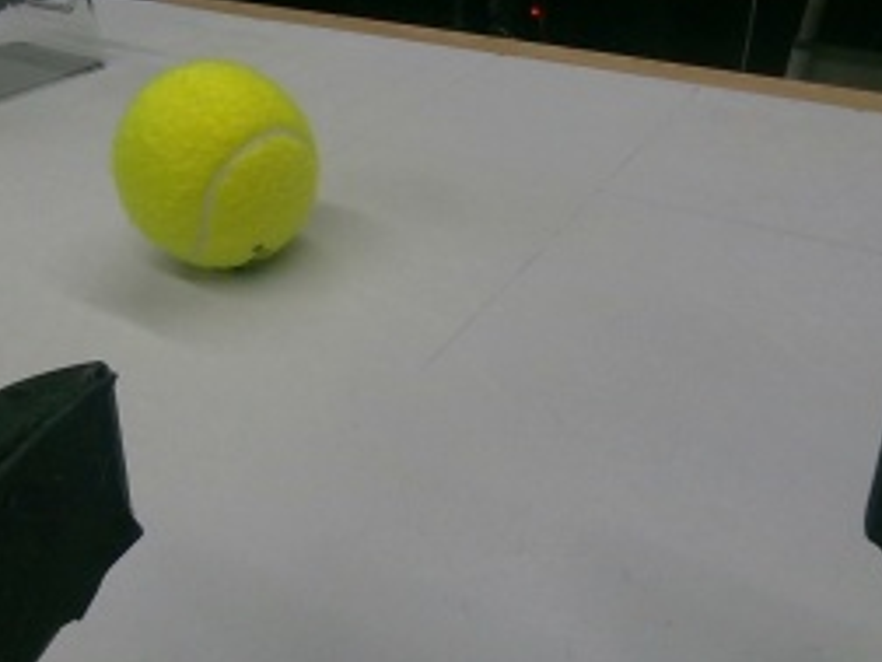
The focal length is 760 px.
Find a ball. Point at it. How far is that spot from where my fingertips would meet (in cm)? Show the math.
Where the fingertips would meet: pixel (493, 411), depth ≈ 11.2 cm
Ball: pixel (215, 162), depth ≈ 22.5 cm
Forward = object depth - fingertip depth = 22.5 - 11.2 = 11.3 cm
Right of the fingertips ≈ -7.3 cm
Down from the fingertips ≈ -6.7 cm
Total distance = √(forward² + right² + down²) = √(11.3² + (-7.3)² + (-6.7)²) = 15.0 cm
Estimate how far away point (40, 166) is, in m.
0.335
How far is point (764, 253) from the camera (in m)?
0.269
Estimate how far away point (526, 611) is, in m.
0.157
